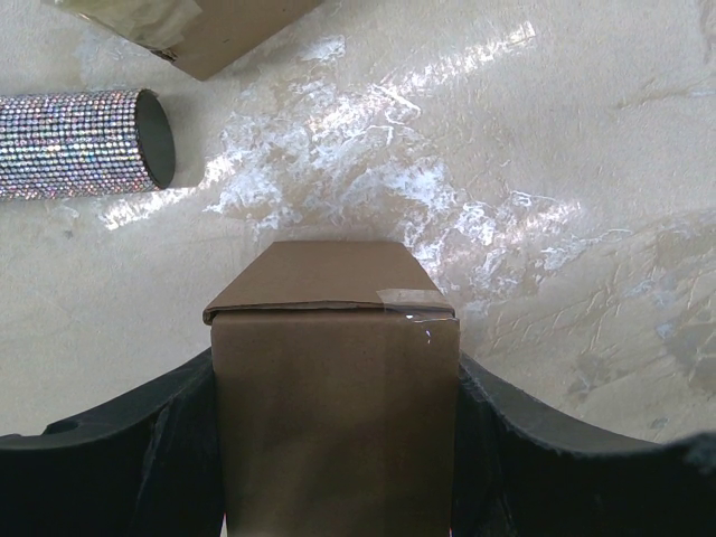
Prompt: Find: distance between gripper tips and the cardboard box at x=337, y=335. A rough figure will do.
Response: 5 centimetres

